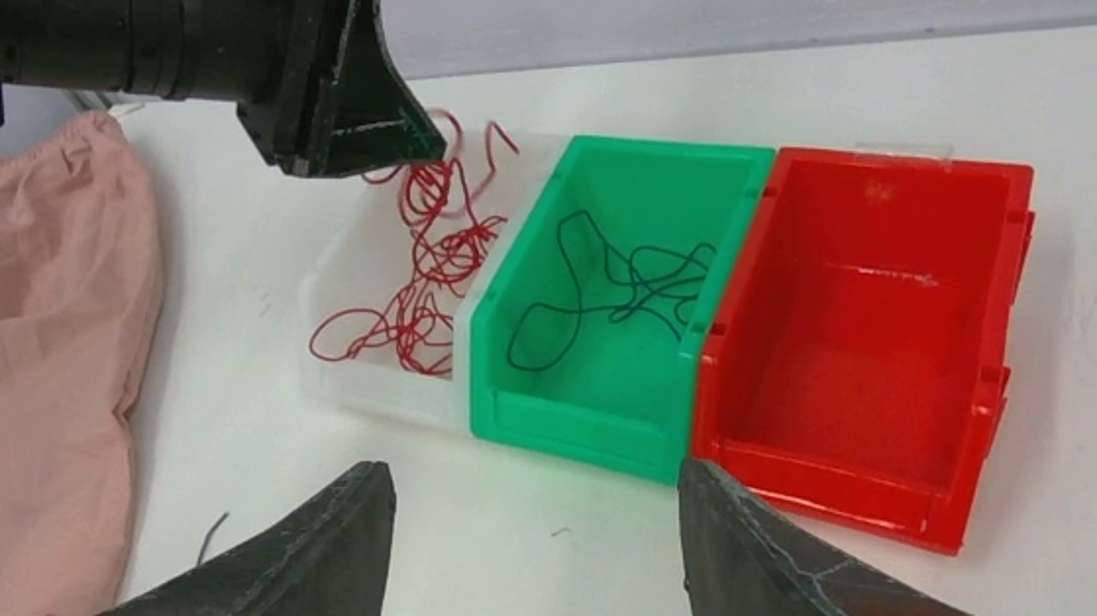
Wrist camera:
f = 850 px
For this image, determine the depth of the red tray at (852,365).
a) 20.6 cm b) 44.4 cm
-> b
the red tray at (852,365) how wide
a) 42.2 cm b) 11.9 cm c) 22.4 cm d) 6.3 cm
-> b
